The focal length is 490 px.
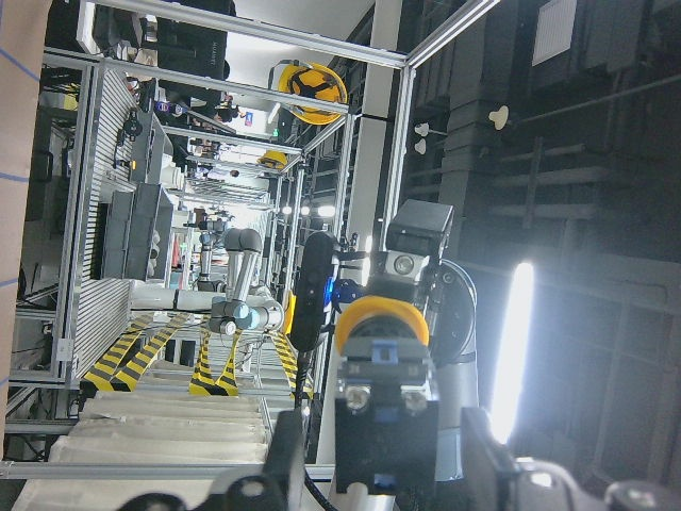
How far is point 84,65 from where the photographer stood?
1.743m

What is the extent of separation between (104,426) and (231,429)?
746 millimetres

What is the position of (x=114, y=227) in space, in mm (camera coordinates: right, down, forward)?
(-903, -119, 1944)

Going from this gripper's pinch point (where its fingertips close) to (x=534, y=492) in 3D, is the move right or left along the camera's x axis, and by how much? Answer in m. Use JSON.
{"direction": "right", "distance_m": 0.035}

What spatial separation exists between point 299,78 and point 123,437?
2250 millimetres

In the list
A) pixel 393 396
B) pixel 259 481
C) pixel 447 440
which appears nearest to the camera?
pixel 259 481

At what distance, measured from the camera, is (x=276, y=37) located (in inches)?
51.53

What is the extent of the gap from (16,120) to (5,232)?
0.246 metres

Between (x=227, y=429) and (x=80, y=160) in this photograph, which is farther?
(x=227, y=429)

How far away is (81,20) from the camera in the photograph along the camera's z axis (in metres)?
1.754

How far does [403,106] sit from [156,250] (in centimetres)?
139.1

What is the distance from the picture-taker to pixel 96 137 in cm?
179.8

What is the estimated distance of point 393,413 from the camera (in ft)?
0.816

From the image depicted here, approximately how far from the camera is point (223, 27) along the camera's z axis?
127.6 cm

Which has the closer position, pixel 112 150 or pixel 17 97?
pixel 17 97

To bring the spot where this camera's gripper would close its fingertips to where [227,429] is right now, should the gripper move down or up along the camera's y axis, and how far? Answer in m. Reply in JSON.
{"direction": "down", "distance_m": 1.025}

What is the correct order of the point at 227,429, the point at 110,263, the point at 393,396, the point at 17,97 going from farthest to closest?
the point at 227,429 → the point at 110,263 → the point at 17,97 → the point at 393,396

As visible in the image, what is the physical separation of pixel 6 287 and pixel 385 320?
114.7cm

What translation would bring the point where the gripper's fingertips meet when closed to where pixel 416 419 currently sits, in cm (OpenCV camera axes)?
(2.4, 2.4, 8.6)

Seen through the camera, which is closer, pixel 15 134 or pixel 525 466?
pixel 525 466

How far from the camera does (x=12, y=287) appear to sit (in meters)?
1.152

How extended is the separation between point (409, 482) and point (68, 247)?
1796mm

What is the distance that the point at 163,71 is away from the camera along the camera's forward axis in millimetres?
1806

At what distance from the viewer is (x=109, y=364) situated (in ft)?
6.890

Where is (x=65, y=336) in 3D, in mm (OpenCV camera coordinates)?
(-998, 285, 1768)

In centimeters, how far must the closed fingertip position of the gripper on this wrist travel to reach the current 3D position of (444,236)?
14.9

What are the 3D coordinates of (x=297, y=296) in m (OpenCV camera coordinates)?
(-0.034, 0.029, 0.362)
